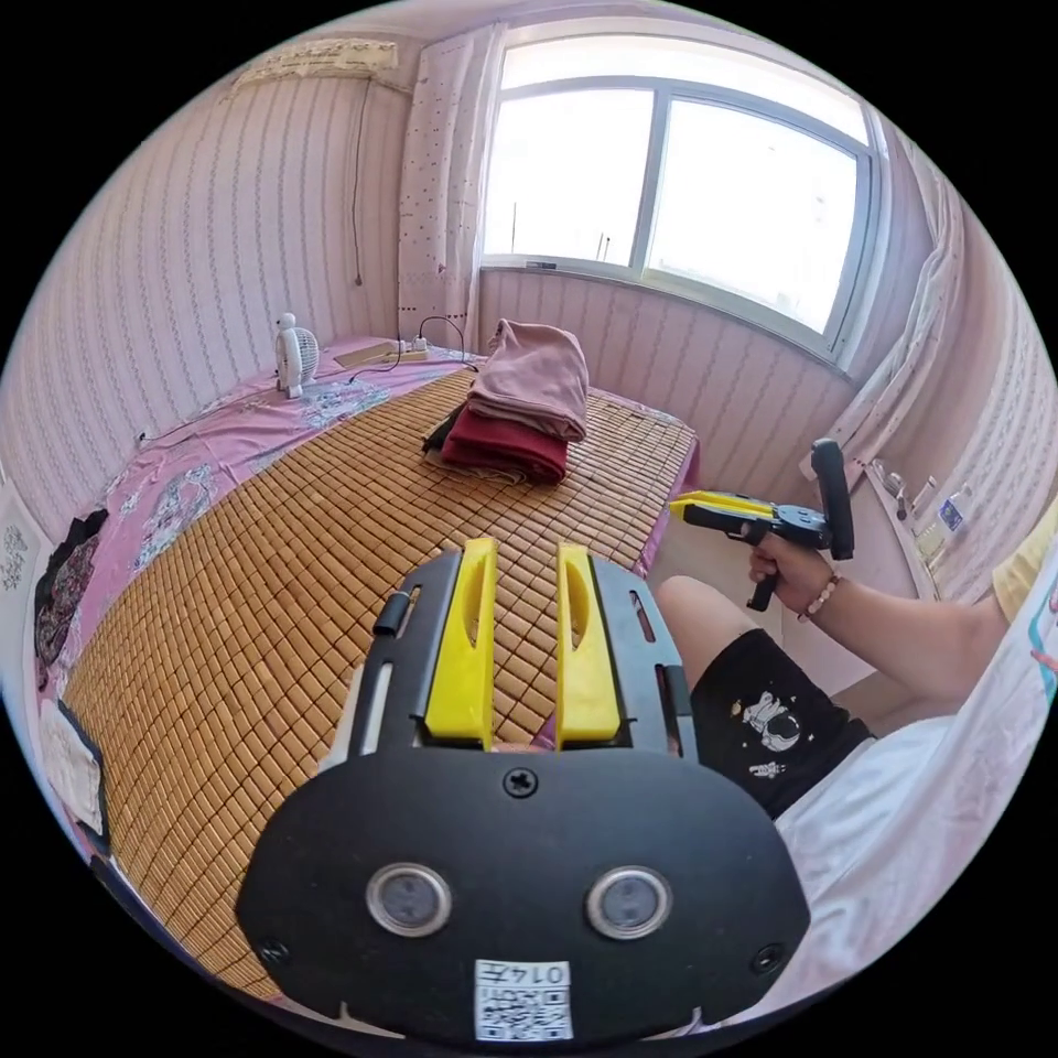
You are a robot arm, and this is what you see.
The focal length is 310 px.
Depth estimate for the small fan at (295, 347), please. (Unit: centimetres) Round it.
101 centimetres

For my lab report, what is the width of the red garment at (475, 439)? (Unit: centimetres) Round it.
13 centimetres

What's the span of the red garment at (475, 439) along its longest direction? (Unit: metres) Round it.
0.31 metres

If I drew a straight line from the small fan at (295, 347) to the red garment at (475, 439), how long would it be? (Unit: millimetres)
1167 millimetres

